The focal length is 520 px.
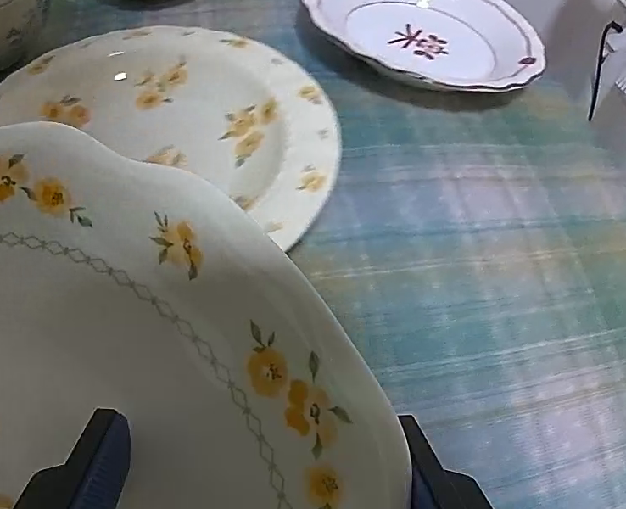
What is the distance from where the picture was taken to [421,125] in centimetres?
31.2

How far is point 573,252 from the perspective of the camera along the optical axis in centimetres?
26.9

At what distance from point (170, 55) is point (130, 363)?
22.9cm

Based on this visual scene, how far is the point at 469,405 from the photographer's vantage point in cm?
21.4

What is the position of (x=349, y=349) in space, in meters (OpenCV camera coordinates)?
(0.008, 0.019, 0.105)

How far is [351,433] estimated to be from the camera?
0.328 feet

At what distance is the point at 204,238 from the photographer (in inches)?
4.49

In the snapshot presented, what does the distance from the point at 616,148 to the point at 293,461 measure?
1172 millimetres

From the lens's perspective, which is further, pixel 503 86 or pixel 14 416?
pixel 503 86

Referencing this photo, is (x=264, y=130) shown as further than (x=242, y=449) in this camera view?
Yes

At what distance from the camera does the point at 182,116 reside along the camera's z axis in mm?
285

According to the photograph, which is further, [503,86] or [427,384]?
[503,86]

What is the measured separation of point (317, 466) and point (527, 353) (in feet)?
0.534

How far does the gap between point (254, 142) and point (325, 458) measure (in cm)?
19.5

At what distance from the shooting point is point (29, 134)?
4.51 inches

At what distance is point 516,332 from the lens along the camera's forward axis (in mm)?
237

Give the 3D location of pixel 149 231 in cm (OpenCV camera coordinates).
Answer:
(-3.8, -0.6, 11.8)

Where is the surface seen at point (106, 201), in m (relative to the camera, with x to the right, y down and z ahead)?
(-0.049, -0.013, 0.118)

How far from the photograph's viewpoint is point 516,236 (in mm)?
270

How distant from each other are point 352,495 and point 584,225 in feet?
0.818

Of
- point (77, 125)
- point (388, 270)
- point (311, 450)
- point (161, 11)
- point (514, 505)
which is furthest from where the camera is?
point (161, 11)

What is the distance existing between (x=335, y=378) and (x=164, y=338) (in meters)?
0.044

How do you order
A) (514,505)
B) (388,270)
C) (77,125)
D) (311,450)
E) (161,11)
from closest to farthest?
(311,450), (514,505), (388,270), (77,125), (161,11)
